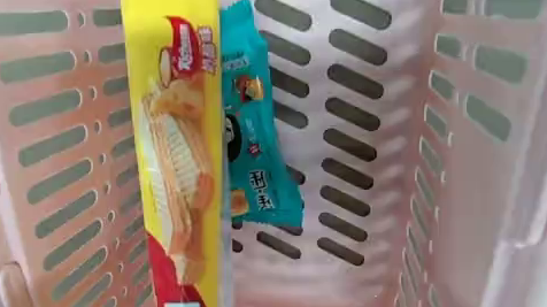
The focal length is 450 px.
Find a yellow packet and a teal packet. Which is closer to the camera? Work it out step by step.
Yellow packet: pixel (169, 7), depth ~ 10.3 cm
Teal packet: pixel (264, 193), depth ~ 25.5 cm
Depths: 10.3 < 25.5
Closer: yellow packet
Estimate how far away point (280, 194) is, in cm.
25.4
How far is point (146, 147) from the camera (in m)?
0.112
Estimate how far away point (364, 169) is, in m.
0.268
